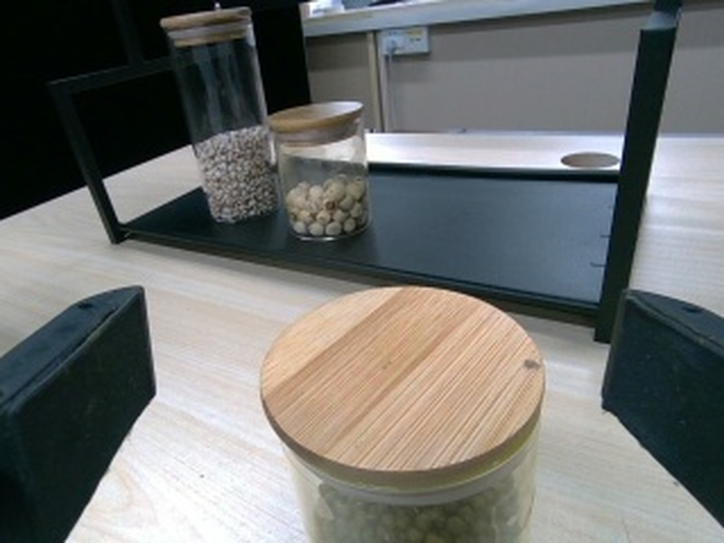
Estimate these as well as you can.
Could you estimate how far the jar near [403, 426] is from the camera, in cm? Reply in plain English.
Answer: Depth: 12.1cm.
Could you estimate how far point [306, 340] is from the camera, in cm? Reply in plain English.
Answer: Depth: 15.4cm.
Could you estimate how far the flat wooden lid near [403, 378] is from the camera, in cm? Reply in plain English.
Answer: Depth: 13.6cm.
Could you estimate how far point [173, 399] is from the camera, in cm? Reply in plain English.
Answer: Depth: 24.3cm.
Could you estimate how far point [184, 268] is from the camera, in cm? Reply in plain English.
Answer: Depth: 38.2cm.
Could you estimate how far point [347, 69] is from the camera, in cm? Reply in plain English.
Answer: Depth: 207.8cm.
